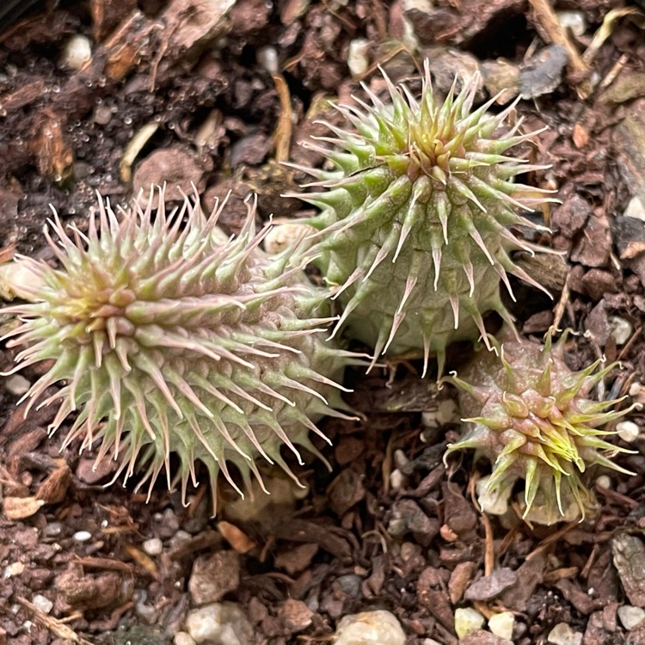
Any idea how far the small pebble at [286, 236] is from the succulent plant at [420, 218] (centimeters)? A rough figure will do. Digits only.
3
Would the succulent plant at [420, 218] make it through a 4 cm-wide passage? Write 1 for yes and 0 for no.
1
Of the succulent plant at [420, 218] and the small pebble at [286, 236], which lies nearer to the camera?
succulent plant
